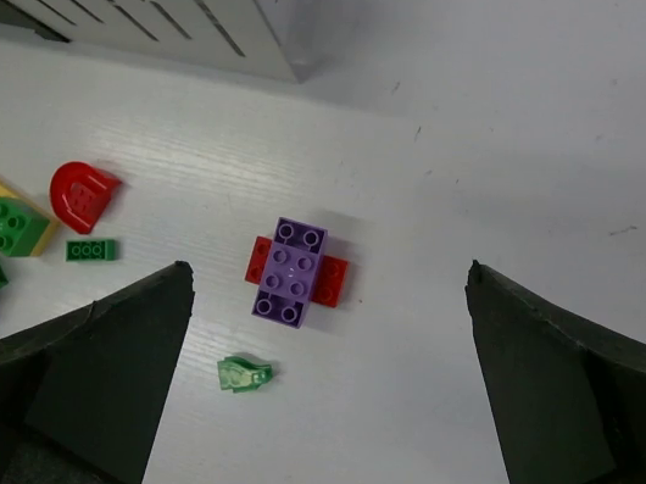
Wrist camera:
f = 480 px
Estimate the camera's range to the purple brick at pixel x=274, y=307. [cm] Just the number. 29.9
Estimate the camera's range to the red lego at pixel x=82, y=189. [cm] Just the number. 34.1
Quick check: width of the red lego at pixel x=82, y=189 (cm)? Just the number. 4.3
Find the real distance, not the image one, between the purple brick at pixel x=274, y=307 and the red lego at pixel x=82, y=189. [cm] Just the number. 16.9
